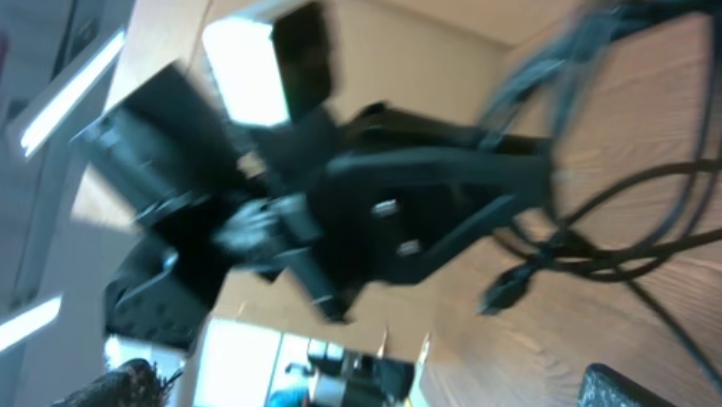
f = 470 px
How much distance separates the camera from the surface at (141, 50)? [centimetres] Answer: Roughly 101.6 centimetres.
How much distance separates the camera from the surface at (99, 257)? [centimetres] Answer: Roughly 330.1 centimetres.
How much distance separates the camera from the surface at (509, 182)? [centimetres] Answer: Roughly 17.1 centimetres.
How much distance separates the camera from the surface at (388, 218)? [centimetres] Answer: Roughly 19.1 centimetres.
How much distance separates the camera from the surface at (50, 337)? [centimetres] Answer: Roughly 330.4 centimetres.
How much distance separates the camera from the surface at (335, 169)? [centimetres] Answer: Roughly 18.5 centimetres.
